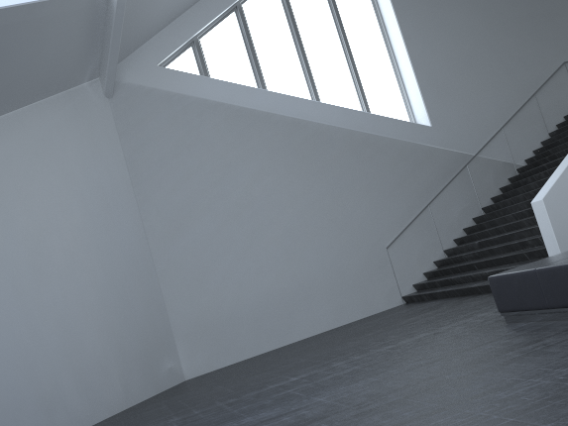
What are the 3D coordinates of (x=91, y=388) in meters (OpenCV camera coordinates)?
(-2.92, 2.67, 13.75)

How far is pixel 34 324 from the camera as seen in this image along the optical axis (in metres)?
12.9

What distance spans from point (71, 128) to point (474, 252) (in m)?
8.19

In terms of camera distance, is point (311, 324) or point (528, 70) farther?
point (528, 70)

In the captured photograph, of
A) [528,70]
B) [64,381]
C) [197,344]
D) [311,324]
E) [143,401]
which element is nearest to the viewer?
[64,381]

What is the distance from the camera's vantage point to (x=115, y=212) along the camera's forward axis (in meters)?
16.0

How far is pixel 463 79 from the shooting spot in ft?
70.5

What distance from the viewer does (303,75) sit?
19998 millimetres

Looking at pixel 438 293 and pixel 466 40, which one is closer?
pixel 438 293

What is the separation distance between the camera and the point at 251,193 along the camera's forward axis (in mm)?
18077

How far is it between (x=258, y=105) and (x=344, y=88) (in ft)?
9.24

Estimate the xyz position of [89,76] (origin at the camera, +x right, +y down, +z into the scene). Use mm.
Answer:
(-3644, -2563, 16503)

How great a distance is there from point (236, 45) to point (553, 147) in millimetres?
8135

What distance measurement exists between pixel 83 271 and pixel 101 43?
4470 millimetres

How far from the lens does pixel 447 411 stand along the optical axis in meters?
6.27

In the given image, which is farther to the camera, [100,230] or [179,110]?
[179,110]

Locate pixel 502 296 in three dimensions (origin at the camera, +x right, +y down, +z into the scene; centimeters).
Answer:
(250, 96, 1007)

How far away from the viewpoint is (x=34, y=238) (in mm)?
13472

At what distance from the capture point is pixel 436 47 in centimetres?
2130

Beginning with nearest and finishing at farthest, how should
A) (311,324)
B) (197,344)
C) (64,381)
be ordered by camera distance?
(64,381) → (197,344) → (311,324)

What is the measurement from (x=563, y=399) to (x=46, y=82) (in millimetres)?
11421

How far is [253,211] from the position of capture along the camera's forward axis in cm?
1802

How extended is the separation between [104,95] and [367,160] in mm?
6051
